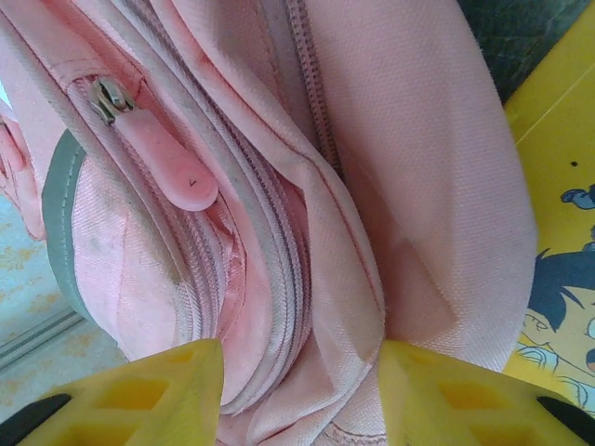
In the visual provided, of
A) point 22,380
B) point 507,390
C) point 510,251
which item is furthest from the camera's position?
point 22,380

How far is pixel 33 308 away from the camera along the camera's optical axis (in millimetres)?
644

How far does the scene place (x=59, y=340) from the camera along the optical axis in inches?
27.41

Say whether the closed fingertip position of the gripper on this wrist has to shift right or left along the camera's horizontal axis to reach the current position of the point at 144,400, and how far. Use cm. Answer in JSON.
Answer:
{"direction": "left", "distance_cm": 3.1}

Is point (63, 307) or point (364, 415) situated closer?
point (364, 415)

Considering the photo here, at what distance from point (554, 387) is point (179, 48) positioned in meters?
0.147

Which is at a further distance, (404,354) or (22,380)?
(22,380)

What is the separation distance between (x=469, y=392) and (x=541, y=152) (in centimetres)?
6.0

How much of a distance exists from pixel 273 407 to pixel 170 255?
2.36 inches

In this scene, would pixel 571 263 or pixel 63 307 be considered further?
pixel 63 307

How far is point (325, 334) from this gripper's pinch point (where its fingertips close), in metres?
0.008

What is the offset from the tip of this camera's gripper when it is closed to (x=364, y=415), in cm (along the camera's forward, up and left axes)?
(1.2, -2.2, -1.8)

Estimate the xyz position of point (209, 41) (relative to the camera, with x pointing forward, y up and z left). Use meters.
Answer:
(0.082, 0.041, 0.021)

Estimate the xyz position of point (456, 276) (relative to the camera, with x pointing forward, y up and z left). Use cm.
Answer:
(8.8, -1.4, -3.8)

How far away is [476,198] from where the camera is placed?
83 mm

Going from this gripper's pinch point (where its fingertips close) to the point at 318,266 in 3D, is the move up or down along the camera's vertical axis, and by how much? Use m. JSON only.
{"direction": "up", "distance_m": 0.023}

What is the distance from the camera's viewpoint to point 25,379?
0.645 meters

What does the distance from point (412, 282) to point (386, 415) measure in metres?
0.033

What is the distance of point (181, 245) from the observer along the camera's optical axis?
104mm

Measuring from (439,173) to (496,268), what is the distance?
0.028m

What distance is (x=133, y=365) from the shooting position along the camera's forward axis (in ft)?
0.245

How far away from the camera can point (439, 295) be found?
9.1cm

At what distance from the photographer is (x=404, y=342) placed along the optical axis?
0.291 feet

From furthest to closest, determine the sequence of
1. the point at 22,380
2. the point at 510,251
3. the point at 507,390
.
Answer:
the point at 22,380
the point at 510,251
the point at 507,390

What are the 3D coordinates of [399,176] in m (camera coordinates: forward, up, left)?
(0.089, 0.011, -0.024)

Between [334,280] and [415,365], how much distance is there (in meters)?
0.027

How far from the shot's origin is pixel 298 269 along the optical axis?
0.100 metres
